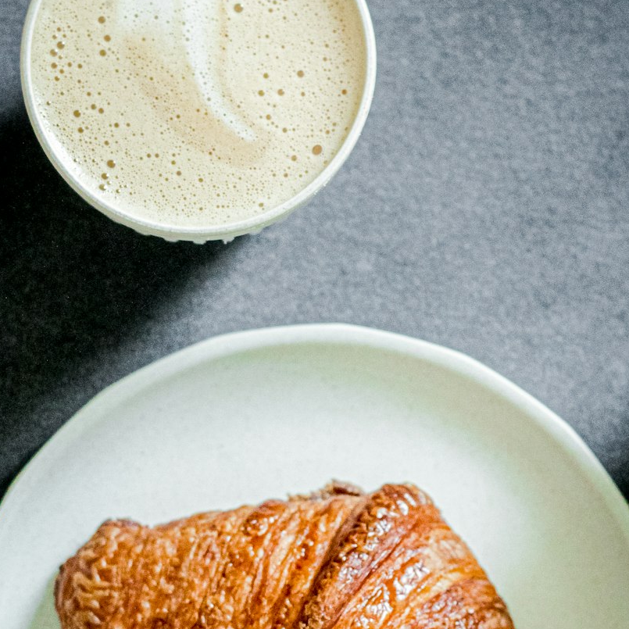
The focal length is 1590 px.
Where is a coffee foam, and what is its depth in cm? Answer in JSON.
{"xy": [198, 62], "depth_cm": 37.3}
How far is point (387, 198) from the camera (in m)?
0.436
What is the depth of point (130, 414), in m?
0.417
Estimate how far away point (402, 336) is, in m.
0.418
